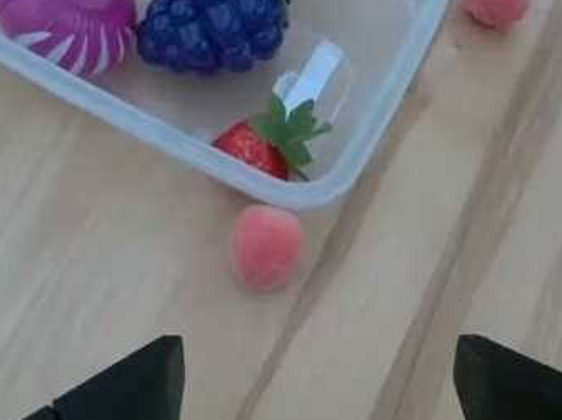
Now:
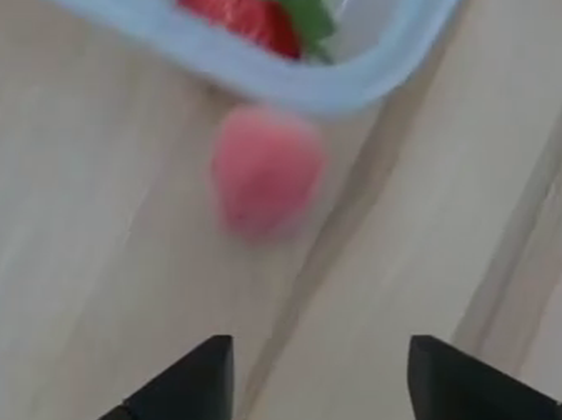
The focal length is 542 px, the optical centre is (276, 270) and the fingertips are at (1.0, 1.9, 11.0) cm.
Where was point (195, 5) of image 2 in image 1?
[227, 148]
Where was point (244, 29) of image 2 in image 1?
[255, 162]
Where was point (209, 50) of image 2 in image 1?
[232, 172]
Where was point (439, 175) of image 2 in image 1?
[381, 252]
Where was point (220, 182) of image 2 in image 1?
[239, 253]
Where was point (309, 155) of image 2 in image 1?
[295, 237]
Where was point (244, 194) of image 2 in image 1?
[253, 261]
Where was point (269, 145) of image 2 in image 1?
[269, 230]
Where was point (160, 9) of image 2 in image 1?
[203, 148]
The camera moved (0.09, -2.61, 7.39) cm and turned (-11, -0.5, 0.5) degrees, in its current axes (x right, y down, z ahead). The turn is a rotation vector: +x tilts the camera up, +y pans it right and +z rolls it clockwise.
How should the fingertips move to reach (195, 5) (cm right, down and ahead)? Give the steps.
Same point in image 1: (227, 148)
Lens distortion: small
With the camera's turn undone = (227, 148) rotated by (11, 0.5, -0.5) degrees = (227, 33)
Shift in x = 227 - 195 = 32 px
Pixels from centre = 227 - 276 = -49 px
Depth = (focal length · move right - pixels from centre · move ahead) / shift = (542 · 0.09 - (-49) · 7.39) / 32 = (48.78 - (-362.11)) / 32 = 410.89 / 32 = 12.8 cm
Right of the camera = (x - centre x) · depth / focal length = (195 - 276) · 12.8 / 542 = -1.9 cm
Down from the camera = (y - centre y) · depth / focal length = (5 - 270) · 12.8 / 542 = -6.3 cm
Offset = (right, down, depth) - fingertips = (-1.9, -6.3, 12.8) - (1.0, 1.9, 11.0) = (-2.9, -8.2, 1.8) cm
If I closed now, would that point be between the fingertips? no
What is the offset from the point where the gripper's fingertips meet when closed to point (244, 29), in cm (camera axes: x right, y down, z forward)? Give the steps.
Same point in image 1: (255, 162)
Lens distortion: small, but the point shifts too little to triangulate reliably
Estimated depth ≈ 11.9 cm
Right of the camera = (x - centre x) · depth / focal length = (244 - 276) · 11.9 / 542 = -0.7 cm
Down from the camera = (y - centre y) · depth / focal length = (29 - 270) · 11.9 / 542 = -5.3 cm
Offset = (right, down, depth) - fingertips = (-0.7, -5.3, 11.9) - (1.0, 1.9, 11.0) = (-1.7, -7.2, 0.9) cm
If I closed now, would that point be between the fingertips? no
